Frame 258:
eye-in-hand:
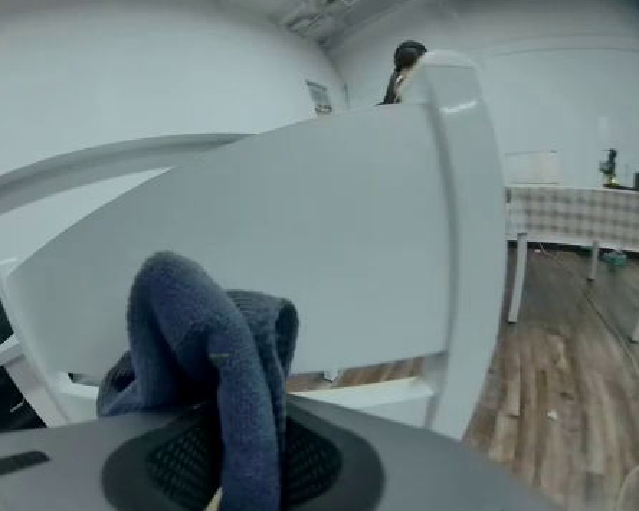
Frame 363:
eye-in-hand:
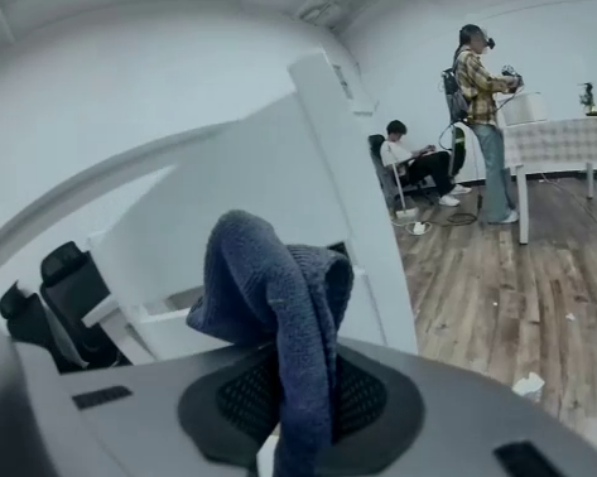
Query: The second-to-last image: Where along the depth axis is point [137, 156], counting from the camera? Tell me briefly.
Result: 3.2 feet, roughly.
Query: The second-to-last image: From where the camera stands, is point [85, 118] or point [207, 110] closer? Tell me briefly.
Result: Point [85, 118] sits closer.
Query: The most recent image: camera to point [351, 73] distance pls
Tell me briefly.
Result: Looks like 7.0 feet.
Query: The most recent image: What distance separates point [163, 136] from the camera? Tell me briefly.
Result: About 3.4 feet from the camera.
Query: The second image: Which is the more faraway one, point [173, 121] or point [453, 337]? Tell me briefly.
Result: That would be point [173, 121].
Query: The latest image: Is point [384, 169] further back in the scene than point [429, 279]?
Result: Yes
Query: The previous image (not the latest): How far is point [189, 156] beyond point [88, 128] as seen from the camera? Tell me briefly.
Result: Roughly 1.9 feet farther from the camera.
